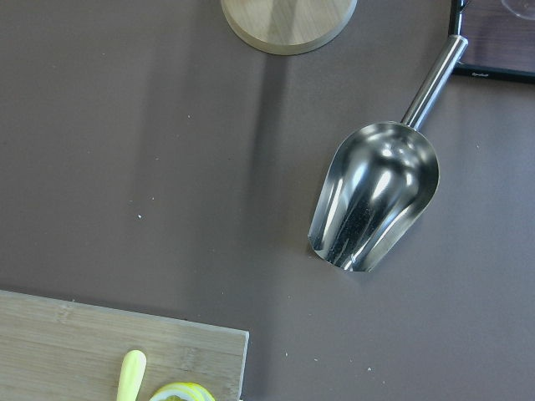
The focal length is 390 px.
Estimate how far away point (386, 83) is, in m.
0.41
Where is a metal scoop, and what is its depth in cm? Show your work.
Position in the image: (381, 181)
Opposite edges: (368, 126), (436, 186)
Apparent size = sqrt((436 - 368)^2 + (186 - 126)^2) = 91 px
Physical size ≈ 8.3 cm
Depth = focal length * physical size / apparent size = 390 * 8.3 / 91 = 35.6 cm
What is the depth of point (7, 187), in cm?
42.5
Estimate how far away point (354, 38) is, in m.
0.42
